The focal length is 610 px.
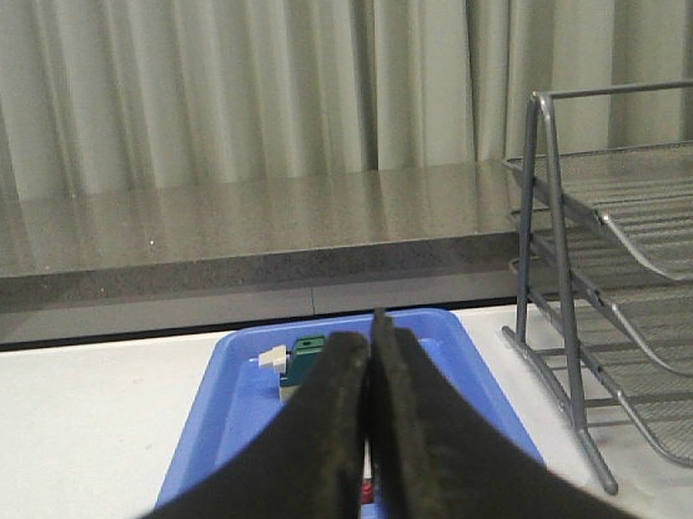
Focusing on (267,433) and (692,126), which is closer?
(267,433)

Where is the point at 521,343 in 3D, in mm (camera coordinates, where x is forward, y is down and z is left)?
(607, 83, -172)

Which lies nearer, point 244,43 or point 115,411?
point 115,411

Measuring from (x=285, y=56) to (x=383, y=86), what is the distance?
0.19 m

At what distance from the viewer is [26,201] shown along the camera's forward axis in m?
1.21

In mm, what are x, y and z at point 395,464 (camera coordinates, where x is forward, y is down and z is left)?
(87, 28, -7)

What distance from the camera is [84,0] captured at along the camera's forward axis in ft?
3.62

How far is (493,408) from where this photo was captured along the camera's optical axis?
0.48 metres

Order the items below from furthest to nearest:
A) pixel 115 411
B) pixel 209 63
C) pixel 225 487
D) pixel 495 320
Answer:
pixel 209 63 → pixel 495 320 → pixel 115 411 → pixel 225 487

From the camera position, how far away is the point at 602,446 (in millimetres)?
472

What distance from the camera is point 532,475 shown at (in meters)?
0.07

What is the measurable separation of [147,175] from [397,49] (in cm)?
54.0

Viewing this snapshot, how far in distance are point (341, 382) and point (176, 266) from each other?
66.3 centimetres

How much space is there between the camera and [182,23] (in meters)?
1.11

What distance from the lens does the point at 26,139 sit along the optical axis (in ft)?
3.88

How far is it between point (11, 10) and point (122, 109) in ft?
0.81

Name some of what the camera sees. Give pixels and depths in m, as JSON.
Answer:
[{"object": "tray", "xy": [465, 369], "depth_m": 0.561}]

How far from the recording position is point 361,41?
3.729ft
